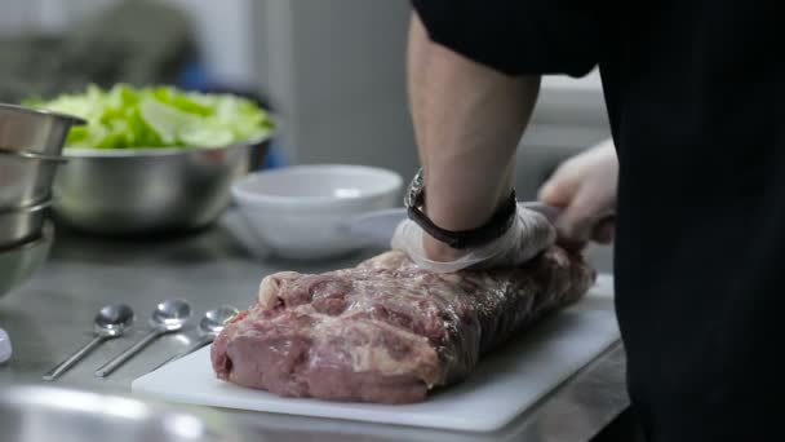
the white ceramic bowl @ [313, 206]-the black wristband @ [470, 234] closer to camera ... The black wristband
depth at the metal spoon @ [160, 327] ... 1.49 m
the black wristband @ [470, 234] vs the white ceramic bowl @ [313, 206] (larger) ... The white ceramic bowl
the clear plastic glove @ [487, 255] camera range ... 1.40 m
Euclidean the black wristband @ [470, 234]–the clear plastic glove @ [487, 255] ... 0.04 m
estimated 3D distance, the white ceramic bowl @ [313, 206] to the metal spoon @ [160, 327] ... 0.26 m
